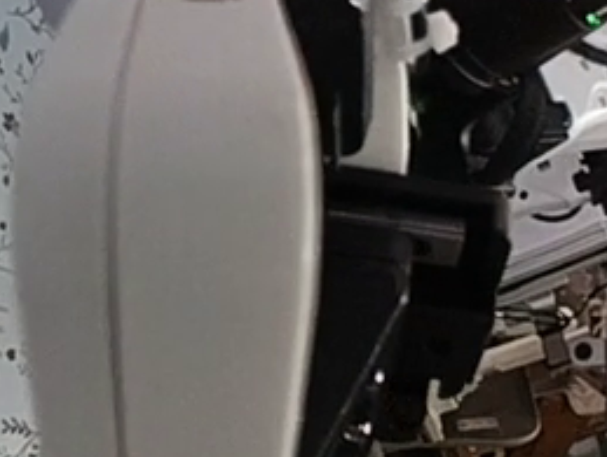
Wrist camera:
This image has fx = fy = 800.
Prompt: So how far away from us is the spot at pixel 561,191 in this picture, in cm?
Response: 50.3

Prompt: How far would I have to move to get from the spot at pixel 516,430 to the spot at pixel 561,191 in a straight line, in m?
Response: 1.455

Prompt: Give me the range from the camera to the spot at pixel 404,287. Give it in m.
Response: 0.151

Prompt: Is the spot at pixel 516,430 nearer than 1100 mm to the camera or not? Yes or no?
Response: No.

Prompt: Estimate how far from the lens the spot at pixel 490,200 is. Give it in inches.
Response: 6.6

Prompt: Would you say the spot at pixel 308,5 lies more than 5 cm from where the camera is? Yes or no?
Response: Yes.

